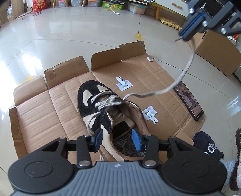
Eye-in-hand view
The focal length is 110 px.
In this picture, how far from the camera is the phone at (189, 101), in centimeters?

The camera is 35.5 cm from the phone at (189, 101).

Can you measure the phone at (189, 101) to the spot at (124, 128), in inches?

Roughly 11.5 in.

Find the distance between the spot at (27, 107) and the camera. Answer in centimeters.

24.7 cm.

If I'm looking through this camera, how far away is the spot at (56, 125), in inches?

I'd estimate 9.7 in.

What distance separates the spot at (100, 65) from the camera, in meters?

Its depth is about 0.364 m.

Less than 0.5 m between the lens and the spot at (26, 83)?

yes

